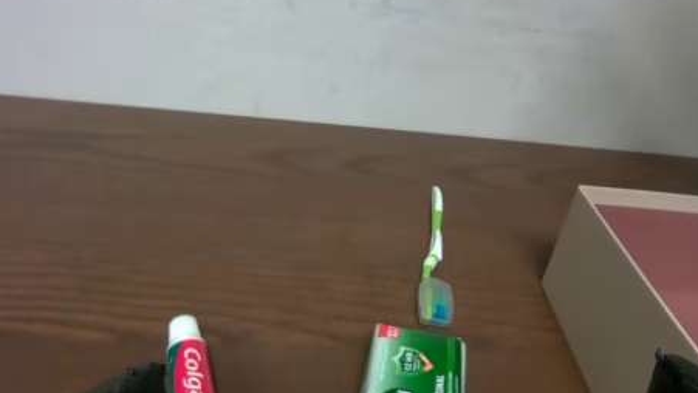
(1) please estimate depth for pixel (585,214)
(Unit: cm) Leave out the unit.
Solution: 33.1
(2) what depth is pixel (266,138) at
(Unit: cm) Leave out the unit.
Solution: 57.3
(3) What's the camera depth reading for pixel (477,251) (cm)? Leave out the unit.
Solution: 42.2
(4) camera to pixel (674,126) distance pls
(Unit: cm) Leave out the unit.
Solution: 62.0
(5) Is pixel (301,28) nearer the camera than pixel (483,271) is? Answer yes or no.
Solution: No.
